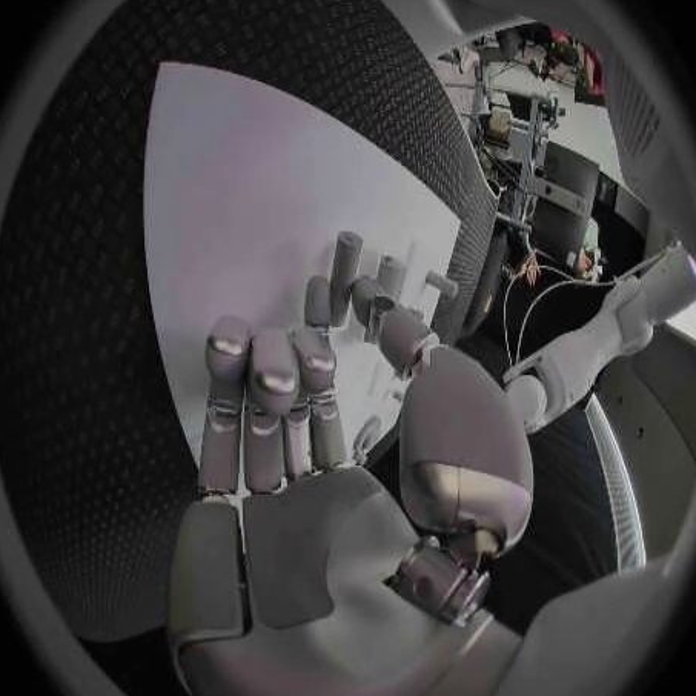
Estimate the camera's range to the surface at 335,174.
Estimated at 12.1 centimeters.
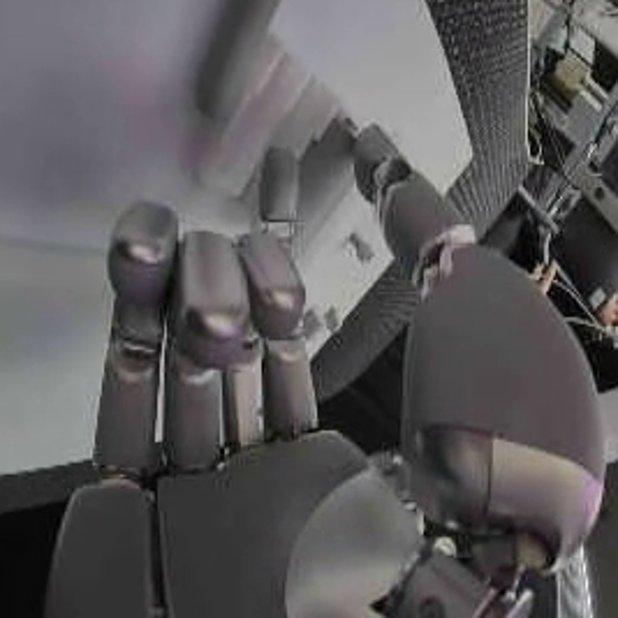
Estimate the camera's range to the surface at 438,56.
Estimated at 16.0 centimeters.
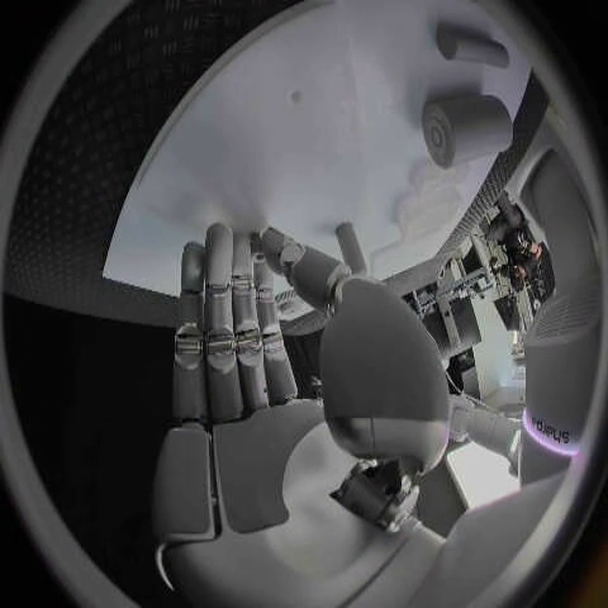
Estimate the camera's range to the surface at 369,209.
Estimated at 14.1 centimeters.
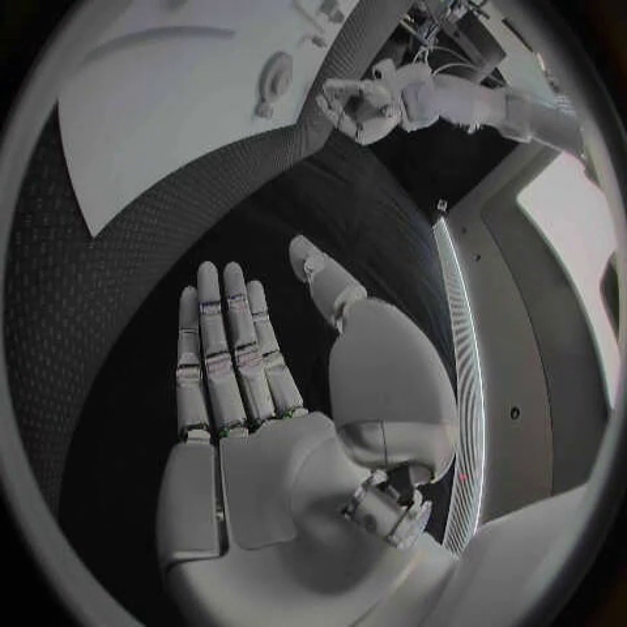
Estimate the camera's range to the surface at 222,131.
Estimated at 15.3 centimeters.
